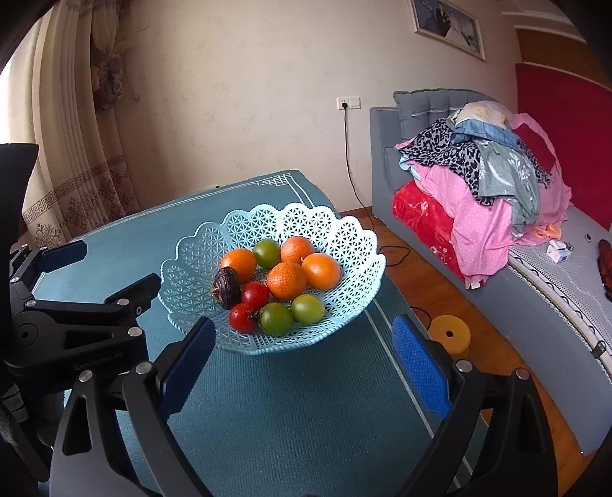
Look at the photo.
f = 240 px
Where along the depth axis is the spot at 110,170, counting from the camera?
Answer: 100.5 centimeters.
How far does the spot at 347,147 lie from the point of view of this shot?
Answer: 153.7 centimeters.
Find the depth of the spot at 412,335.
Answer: 9.0 centimeters.
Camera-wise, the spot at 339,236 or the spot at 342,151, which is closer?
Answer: The spot at 339,236.
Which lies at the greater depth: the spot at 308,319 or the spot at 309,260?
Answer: The spot at 309,260.
